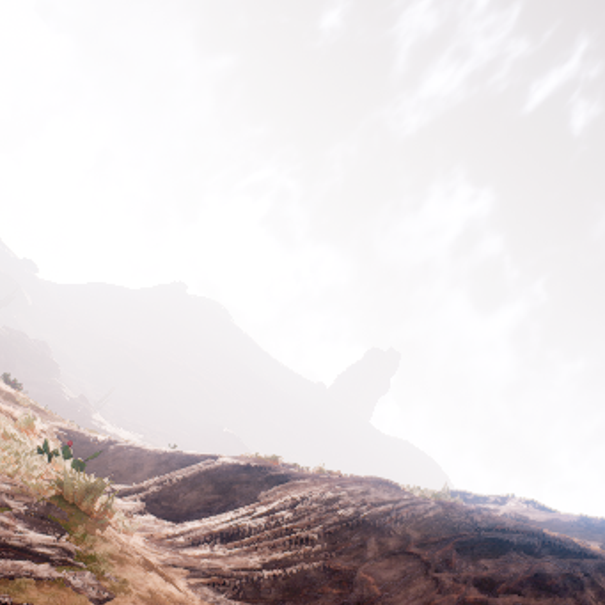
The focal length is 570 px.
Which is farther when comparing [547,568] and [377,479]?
[377,479]

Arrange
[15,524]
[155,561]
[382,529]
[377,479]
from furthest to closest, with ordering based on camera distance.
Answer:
[377,479], [382,529], [155,561], [15,524]

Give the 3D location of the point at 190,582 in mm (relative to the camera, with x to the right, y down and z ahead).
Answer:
(-1041, 2518, 5262)

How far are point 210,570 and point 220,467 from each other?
6.95 m

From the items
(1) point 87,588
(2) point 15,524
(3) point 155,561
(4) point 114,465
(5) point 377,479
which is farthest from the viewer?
(4) point 114,465

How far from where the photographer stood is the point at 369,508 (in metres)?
7.09

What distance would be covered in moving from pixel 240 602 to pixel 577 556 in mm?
3568

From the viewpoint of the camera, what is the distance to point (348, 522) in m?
6.74

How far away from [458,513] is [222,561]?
9.12 feet

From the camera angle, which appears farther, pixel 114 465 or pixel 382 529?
pixel 114 465

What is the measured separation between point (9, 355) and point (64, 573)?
83.0 meters

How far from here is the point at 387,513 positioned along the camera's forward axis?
6.85 m

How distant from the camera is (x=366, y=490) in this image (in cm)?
806

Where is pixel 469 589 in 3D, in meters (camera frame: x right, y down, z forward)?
(1.49, 2.60, 5.50)

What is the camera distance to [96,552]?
12.4 feet

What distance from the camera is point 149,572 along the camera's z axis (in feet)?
12.9

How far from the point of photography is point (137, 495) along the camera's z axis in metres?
11.6

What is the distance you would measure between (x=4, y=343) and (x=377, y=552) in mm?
83000

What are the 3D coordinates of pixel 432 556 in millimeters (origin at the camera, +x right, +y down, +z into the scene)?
(1253, 2493, 5927)

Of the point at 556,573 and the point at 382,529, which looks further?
the point at 382,529

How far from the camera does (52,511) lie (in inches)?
166

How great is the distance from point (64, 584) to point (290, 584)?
2.75 m

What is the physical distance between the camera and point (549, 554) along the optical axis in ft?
20.2
